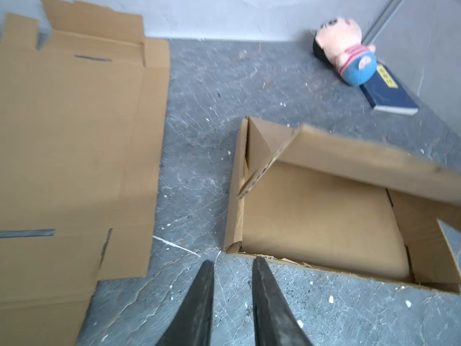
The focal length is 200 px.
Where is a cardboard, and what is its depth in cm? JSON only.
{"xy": [57, 121], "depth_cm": 26.8}
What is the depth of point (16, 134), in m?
0.246
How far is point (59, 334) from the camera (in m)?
0.167
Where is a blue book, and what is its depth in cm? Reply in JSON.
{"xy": [388, 97], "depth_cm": 49.9}
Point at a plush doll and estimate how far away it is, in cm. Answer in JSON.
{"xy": [337, 47], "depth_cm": 47.5}
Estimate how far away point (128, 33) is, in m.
0.368
